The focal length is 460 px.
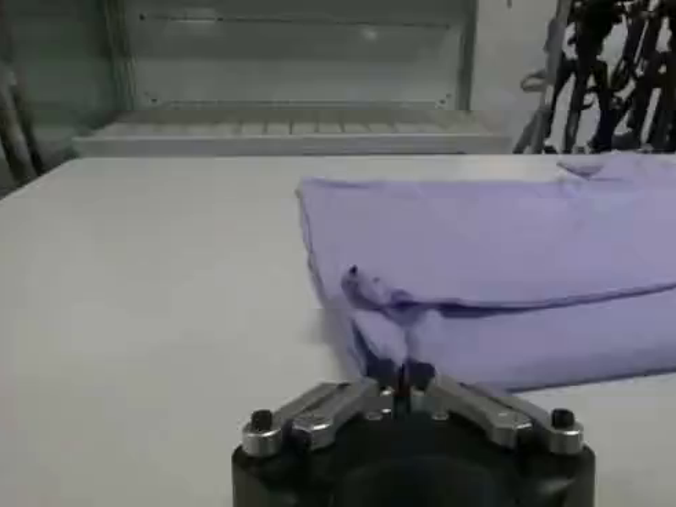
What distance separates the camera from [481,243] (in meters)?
0.359

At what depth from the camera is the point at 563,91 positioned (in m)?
1.135

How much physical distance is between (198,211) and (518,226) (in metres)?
0.287

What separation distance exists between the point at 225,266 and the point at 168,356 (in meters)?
0.098

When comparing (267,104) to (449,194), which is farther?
(267,104)

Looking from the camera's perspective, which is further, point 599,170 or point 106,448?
point 599,170

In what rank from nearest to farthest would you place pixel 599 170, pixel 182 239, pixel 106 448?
pixel 106 448 < pixel 182 239 < pixel 599 170

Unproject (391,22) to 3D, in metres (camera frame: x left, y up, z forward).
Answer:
(-0.145, 0.613, 1.203)

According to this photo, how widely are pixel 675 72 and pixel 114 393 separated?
140.8 cm

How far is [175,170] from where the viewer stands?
538mm

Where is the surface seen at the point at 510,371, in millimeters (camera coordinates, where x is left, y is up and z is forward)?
(-86, -59, 220)

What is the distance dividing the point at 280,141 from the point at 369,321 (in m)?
0.791

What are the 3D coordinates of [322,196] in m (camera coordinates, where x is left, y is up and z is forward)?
(0.014, 0.055, 0.446)

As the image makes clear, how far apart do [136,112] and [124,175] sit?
0.764 m

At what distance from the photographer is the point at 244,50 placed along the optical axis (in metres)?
1.211

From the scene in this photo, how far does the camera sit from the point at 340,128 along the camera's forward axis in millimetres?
1042

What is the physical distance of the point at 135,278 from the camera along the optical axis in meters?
0.314

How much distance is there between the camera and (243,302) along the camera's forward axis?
0.287m

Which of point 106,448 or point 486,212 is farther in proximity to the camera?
point 486,212

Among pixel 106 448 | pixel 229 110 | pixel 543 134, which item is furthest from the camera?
pixel 229 110

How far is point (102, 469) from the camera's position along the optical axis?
18.2 cm

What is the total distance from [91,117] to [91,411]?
100.6 centimetres

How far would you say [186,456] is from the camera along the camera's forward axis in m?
0.186
